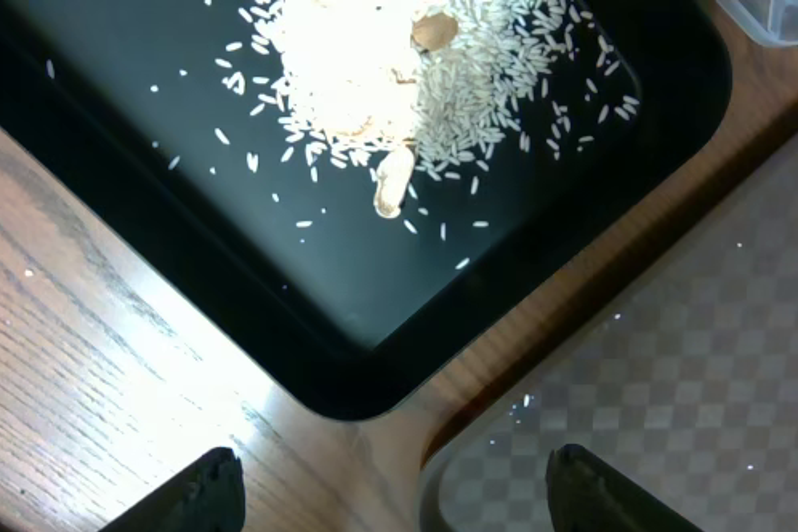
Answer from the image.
Are you pointing at the black tray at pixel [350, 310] closely enough that the miss is under 2 cm?
Answer: no
The black tray: how far in front of the fingers, along the direction the hand points?
Answer: 13 cm
